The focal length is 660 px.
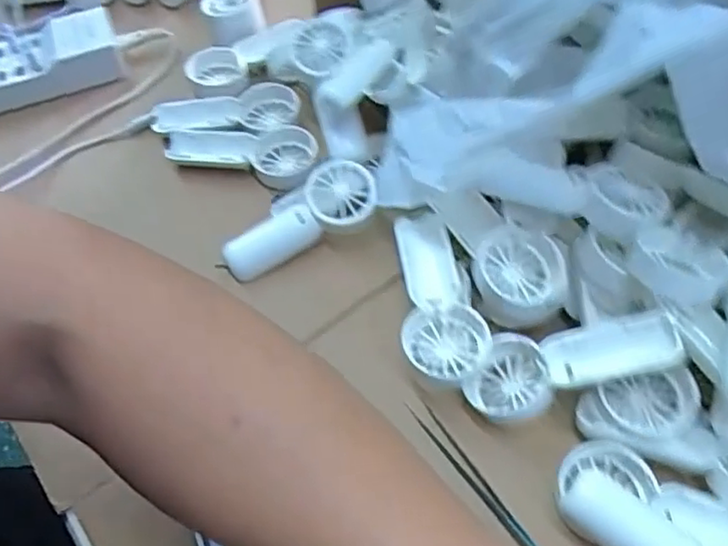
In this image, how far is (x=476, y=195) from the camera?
1.317ft

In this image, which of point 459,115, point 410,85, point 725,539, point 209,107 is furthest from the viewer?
point 209,107

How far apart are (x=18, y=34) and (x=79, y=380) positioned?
1.517 ft

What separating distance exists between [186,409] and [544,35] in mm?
273

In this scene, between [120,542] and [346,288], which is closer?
[120,542]

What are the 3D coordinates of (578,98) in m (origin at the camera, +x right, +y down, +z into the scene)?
(0.112, -0.091, 0.354)

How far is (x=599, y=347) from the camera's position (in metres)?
0.354

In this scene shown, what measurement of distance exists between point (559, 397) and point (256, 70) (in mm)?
346

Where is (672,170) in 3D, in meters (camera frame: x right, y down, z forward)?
(0.177, -0.059, 0.390)

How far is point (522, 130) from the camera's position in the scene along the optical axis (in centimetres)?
37.9

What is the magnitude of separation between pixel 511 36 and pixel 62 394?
298 millimetres

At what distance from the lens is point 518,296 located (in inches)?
14.81

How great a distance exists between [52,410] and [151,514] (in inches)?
5.23

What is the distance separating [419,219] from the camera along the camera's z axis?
41.4 centimetres

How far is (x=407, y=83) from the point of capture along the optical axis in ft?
1.471

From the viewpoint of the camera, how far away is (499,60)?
1.247ft

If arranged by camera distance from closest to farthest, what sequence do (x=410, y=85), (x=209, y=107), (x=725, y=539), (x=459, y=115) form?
(x=725, y=539) → (x=459, y=115) → (x=410, y=85) → (x=209, y=107)

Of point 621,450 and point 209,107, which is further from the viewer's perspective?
point 209,107

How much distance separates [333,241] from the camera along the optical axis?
441 millimetres

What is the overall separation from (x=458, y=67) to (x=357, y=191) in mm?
99

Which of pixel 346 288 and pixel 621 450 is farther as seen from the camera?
pixel 346 288

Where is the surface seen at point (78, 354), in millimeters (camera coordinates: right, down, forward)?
(-98, 28, 221)

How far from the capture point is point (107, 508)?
0.357 m
